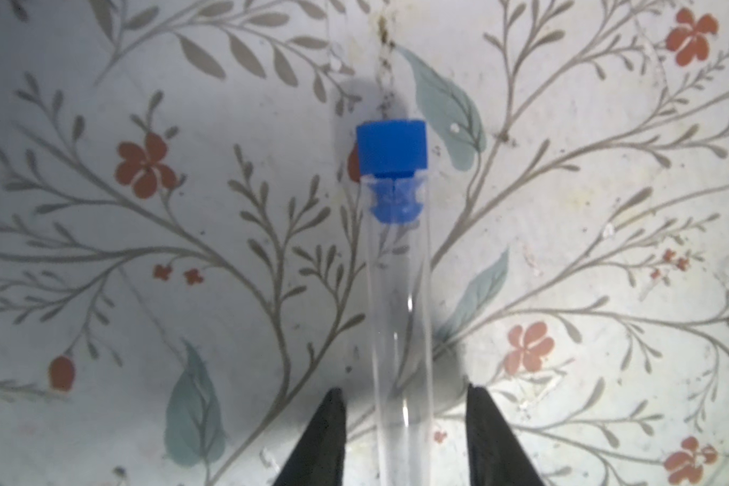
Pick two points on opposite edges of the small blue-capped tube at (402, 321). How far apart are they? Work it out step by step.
Actual size ≈ 1.6 cm
Endpoints: (370, 324), (429, 320)
Size in pixels = √((429 − 370)² + (324 − 320)²) = 59 px
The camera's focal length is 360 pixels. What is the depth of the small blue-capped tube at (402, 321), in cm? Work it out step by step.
Depth = focal length × actual size ÷ size in pixels = 360 × 1.6 ÷ 59 = 9.8 cm
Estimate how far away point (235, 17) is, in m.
0.078
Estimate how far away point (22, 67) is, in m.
0.074
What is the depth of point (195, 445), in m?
0.093
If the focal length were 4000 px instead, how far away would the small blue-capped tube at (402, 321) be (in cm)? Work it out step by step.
Depth = focal length × actual size ÷ size in pixels = 4000 × 1.6 ÷ 59 = 108.5 cm
